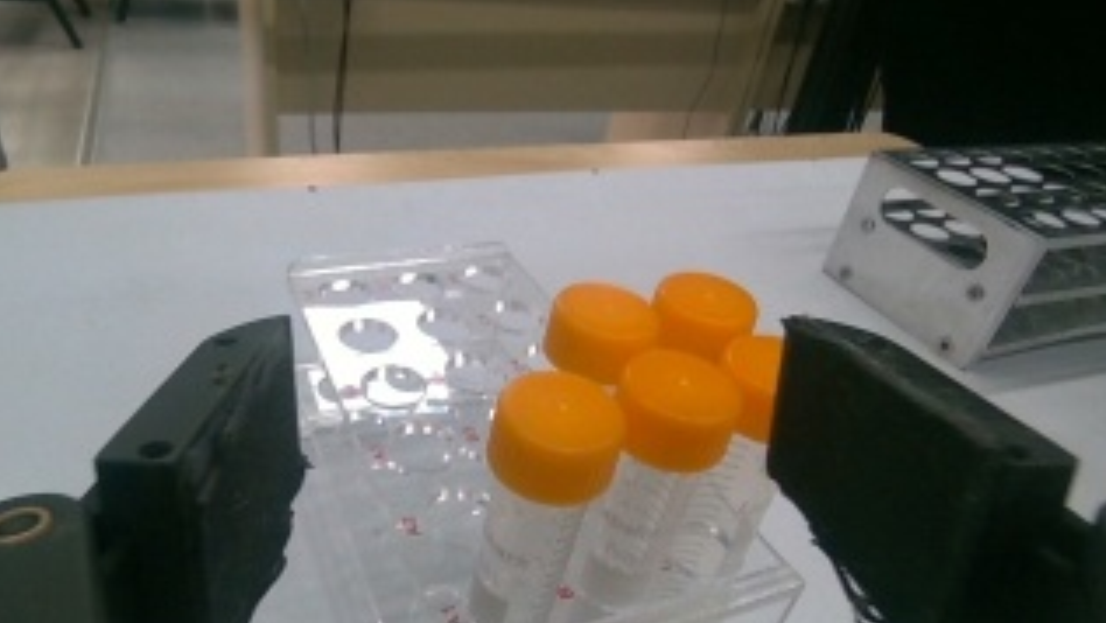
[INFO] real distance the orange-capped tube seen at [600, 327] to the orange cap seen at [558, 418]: 0.029 m.
